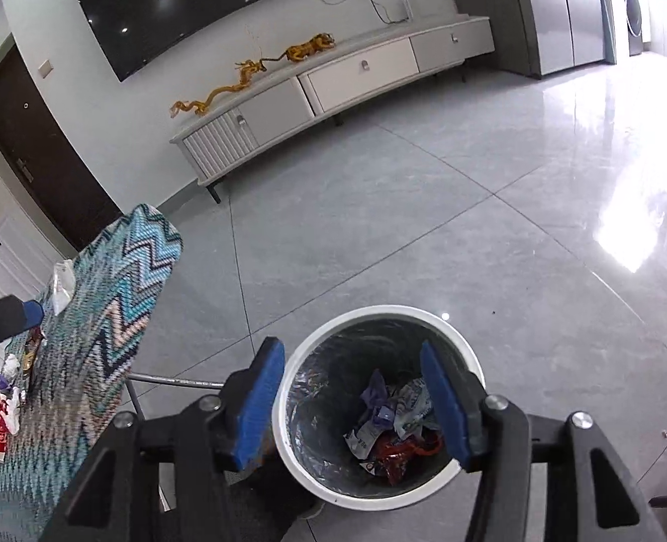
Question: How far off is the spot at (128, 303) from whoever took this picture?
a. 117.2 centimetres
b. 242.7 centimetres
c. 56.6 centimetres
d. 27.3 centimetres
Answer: d

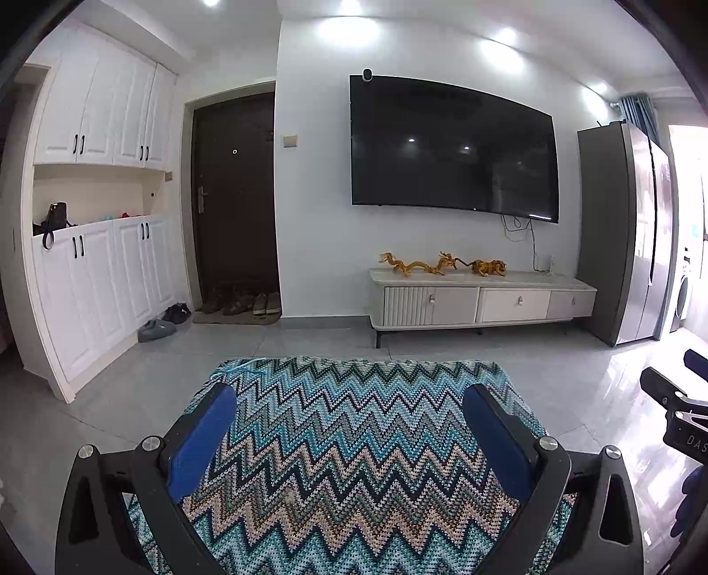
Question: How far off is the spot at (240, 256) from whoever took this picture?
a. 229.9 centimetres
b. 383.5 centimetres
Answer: a

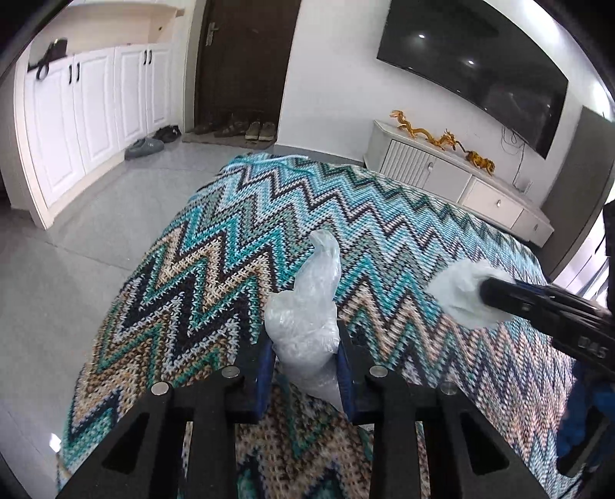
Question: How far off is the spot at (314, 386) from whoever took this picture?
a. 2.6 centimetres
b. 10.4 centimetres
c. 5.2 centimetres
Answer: b

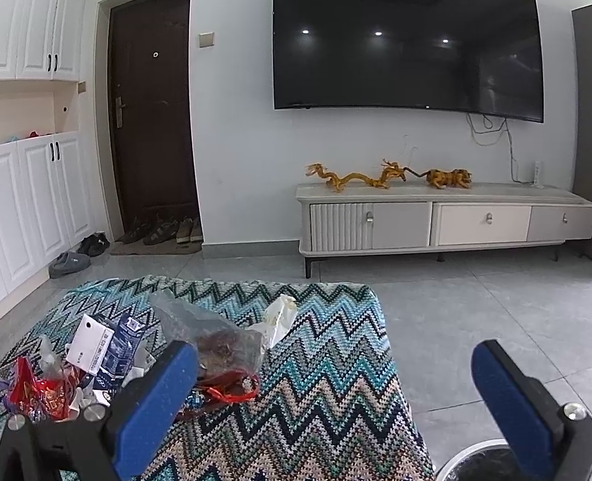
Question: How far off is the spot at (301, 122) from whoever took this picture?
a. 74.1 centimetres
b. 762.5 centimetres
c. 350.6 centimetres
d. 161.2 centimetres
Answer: d

